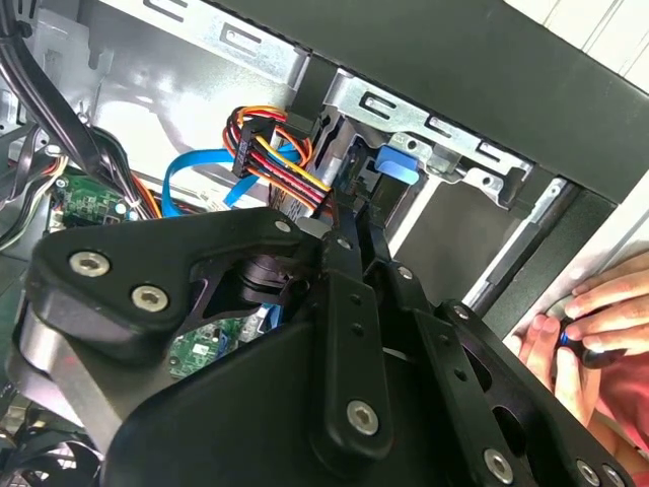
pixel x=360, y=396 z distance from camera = 70 millimeters
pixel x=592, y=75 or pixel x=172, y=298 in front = Pixel x=172, y=298
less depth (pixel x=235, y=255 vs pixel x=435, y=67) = Pixel x=235, y=255
